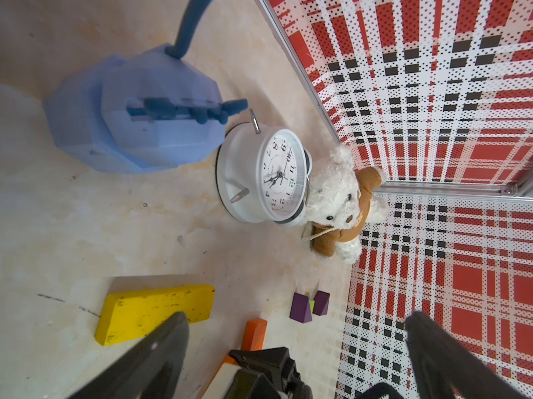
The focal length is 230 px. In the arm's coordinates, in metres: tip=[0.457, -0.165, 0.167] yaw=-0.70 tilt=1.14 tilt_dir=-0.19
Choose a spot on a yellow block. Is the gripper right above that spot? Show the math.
Yellow block: pixel (136, 311)
Spot straight below the gripper: (116, 270)
Offset right in the image: about 0.007 m
Offset up in the image: about -0.028 m
Image right, in the arm's axes = (cos(yaw), sin(yaw)) = (cos(-0.70), sin(-0.70)) = (0.765, -0.644)
Image up, in the arm's axes = (-sin(yaw), cos(yaw)) = (0.644, 0.765)
Move = offset right * image right + offset up * image up = 0.007 * (0.765, -0.644) + (-0.028) * (0.644, 0.765) = (-0.013, -0.026) m
Target = tip + move = (0.457, -0.165) + (-0.013, -0.026) = (0.444, -0.191) m
Distance to move = sqrt((-0.013)^2 + (-0.026)^2) = 0.029 m
Lined up (within 0.02 m)? 0.029 >= 0.02, so no
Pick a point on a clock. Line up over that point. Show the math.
Clock: pixel (263, 162)
Spot straight below the gripper: (116, 270)
Offset right in the image: about 0.099 m
Offset up in the image: about 0.082 m
Image right, in the arm's axes = (cos(yaw), sin(yaw)) = (cos(-0.70), sin(-0.70)) = (0.765, -0.644)
Image up, in the arm's axes = (-sin(yaw), cos(yaw)) = (0.644, 0.765)
Move = offset right * image right + offset up * image up = 0.099 * (0.765, -0.644) + 0.082 * (0.644, 0.765) = (0.129, -0.001) m
Target = tip + move = (0.457, -0.165) + (0.129, -0.001) = (0.586, -0.166) m
Distance to move = sqrt(0.129^2 + (-0.001)^2) = 0.129 m
Lined up before moving (within 0.02 m)? 0.129 >= 0.02, so no
